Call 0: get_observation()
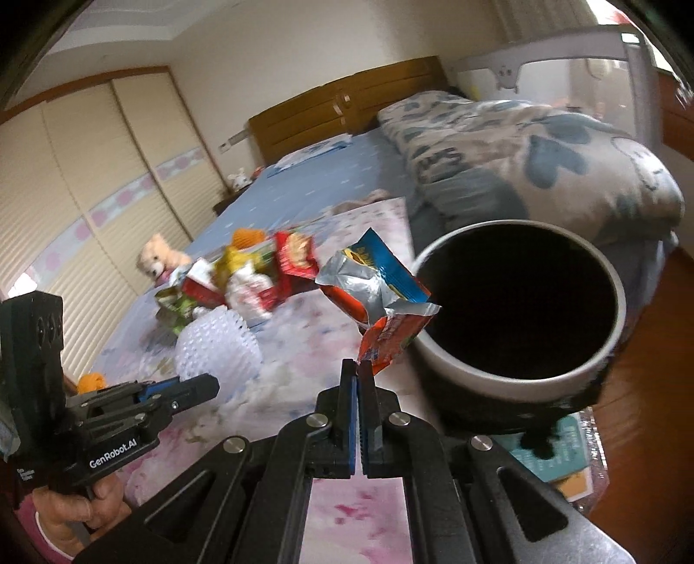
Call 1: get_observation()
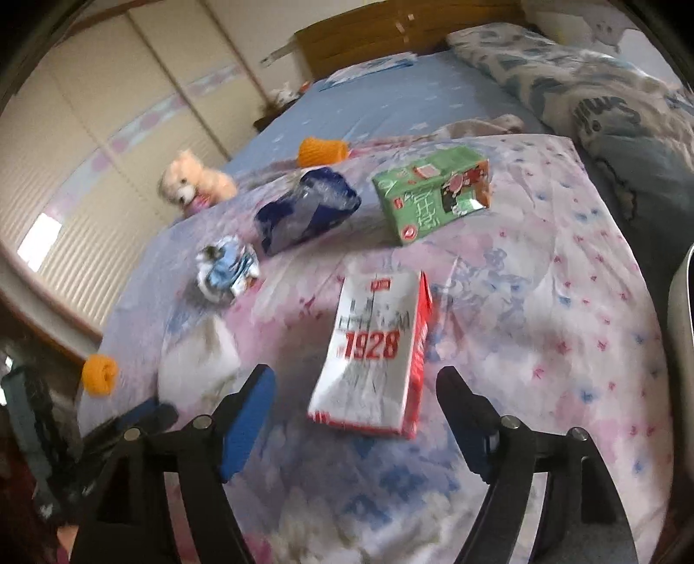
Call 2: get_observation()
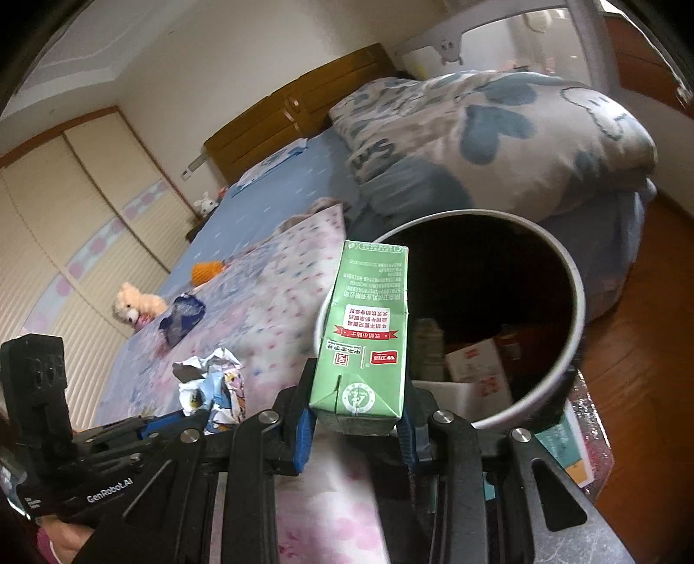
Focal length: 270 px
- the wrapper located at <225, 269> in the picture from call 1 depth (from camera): 22.6 cm
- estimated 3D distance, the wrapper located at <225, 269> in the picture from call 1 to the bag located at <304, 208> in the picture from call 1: 9.1 cm
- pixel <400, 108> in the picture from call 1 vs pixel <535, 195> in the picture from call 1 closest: Pixel <535, 195> in the picture from call 1
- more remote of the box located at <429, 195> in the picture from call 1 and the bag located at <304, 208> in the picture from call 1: The bag
